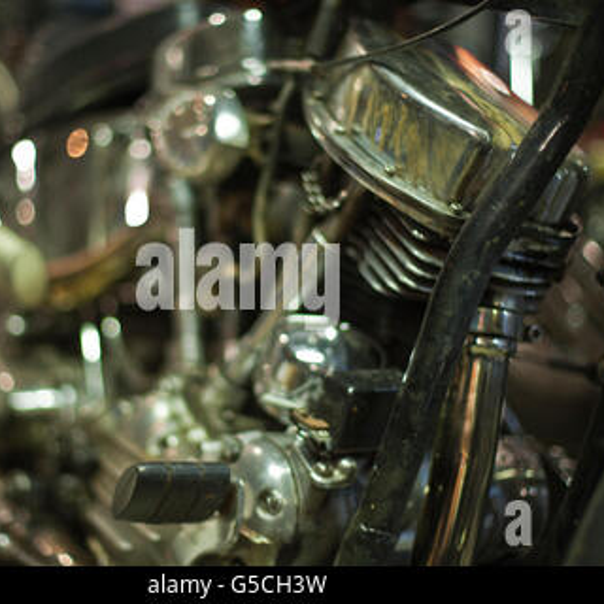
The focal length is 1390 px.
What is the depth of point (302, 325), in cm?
94.8
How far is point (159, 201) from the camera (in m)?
1.156
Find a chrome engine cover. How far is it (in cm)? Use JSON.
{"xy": [425, 131], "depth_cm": 87.3}
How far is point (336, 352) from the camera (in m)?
0.925
